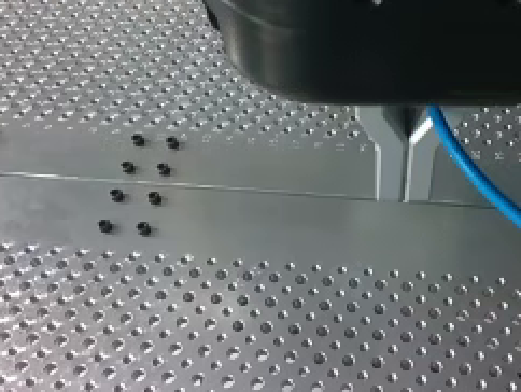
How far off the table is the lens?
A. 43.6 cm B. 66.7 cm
A.
